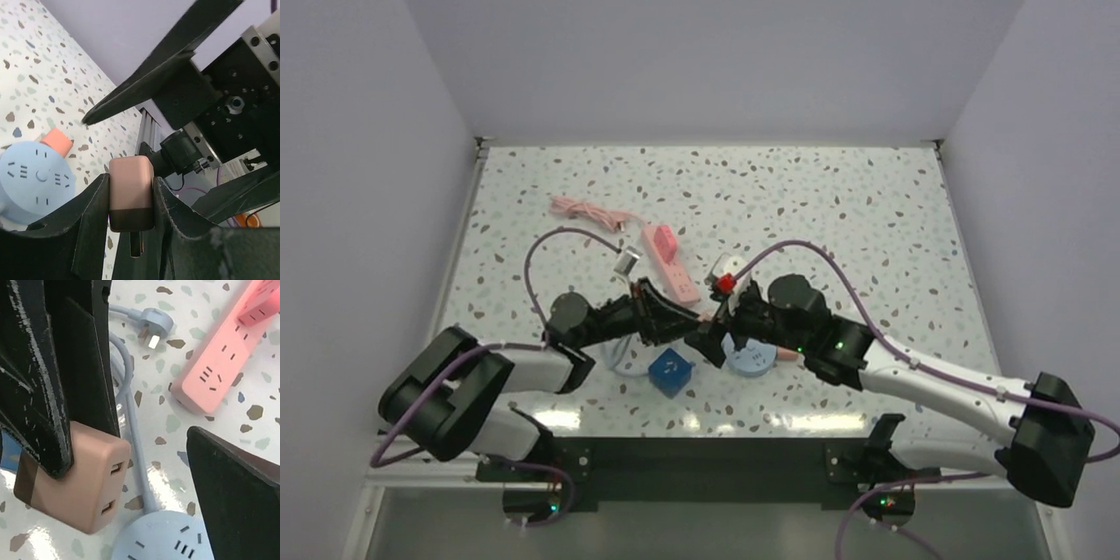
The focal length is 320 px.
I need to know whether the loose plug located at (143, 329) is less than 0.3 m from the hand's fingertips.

Yes.

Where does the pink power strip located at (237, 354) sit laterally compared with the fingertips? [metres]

right by 0.142

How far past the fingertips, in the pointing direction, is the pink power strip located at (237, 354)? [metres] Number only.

0.155

